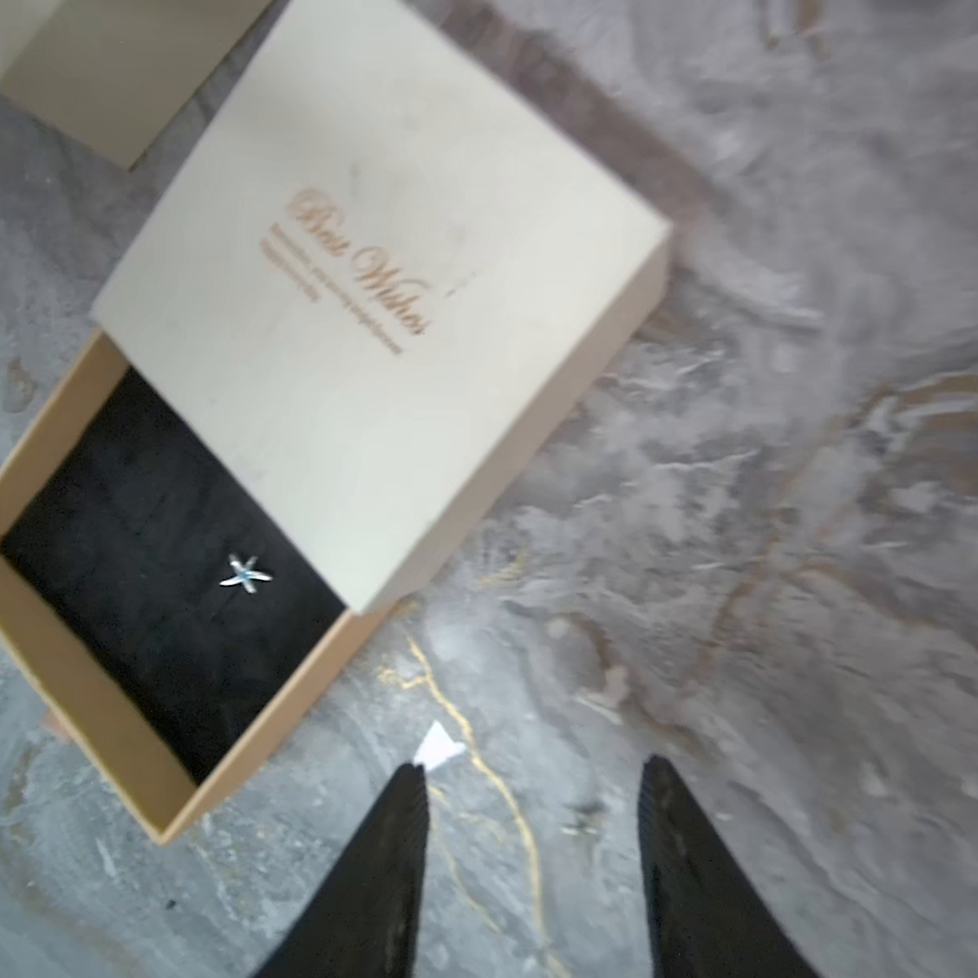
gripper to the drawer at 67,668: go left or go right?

left

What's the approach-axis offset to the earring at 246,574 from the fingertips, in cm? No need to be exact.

5

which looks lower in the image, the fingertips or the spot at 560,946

the spot at 560,946

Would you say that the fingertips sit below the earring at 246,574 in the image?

yes

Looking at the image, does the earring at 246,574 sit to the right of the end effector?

no

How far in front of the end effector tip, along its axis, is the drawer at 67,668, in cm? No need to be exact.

5

